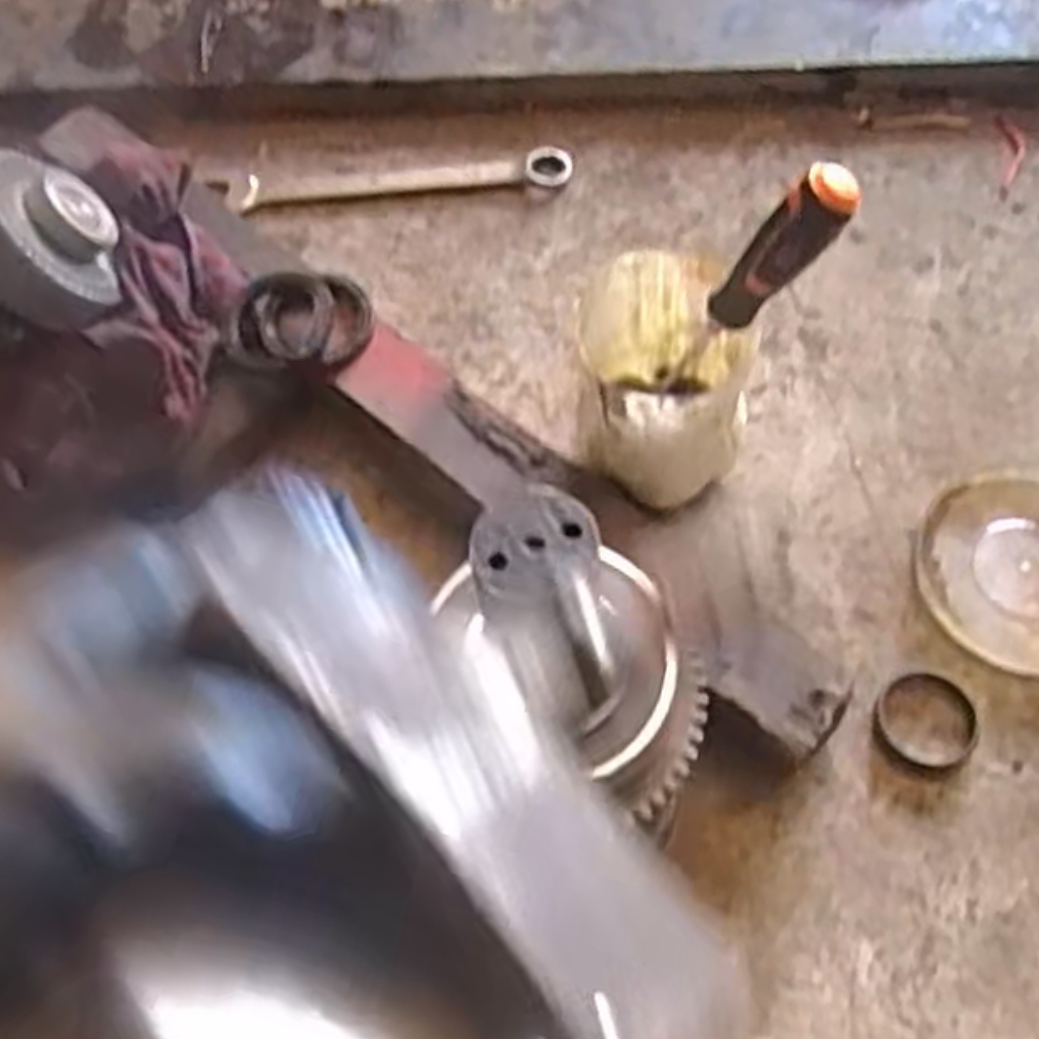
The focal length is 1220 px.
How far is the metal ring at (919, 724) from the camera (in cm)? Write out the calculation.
Opposite edges: (926, 670), (926, 779)
Physical size ~ 5.5 cm
Apparent size = 779 - 670 = 109 px
Depth = focal length * physical size / apparent size = 1220 * 5.5 / 109 = 61.6 cm
